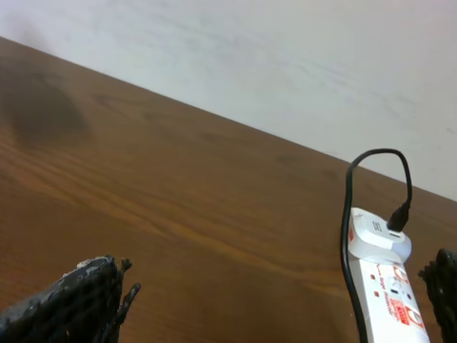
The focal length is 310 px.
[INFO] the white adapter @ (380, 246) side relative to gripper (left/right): Right.
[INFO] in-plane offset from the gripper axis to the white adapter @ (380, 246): 12cm right, 14cm down.
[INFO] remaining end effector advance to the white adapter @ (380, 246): 20cm.
